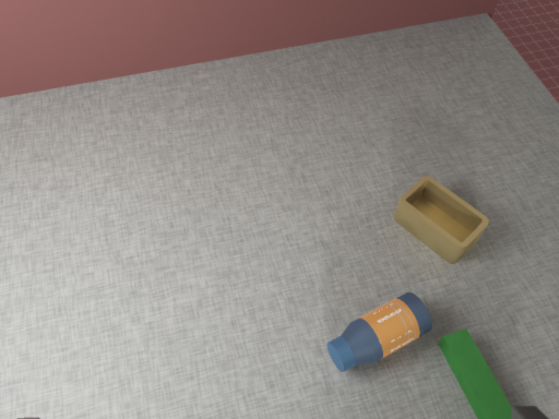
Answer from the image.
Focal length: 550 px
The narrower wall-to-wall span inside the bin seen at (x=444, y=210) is 4.1 cm.
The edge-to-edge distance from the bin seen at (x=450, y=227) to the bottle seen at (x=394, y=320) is 7.5 cm.
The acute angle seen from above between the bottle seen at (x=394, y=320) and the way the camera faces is 59°.
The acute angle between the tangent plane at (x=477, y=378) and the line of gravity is 90°.
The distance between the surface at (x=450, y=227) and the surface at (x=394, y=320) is 15.6 cm.
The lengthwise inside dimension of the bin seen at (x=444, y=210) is 7.5 cm.
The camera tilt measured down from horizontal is 56°.
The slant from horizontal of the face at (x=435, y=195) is 90°.
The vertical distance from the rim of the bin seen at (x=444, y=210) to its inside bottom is 3.0 cm.
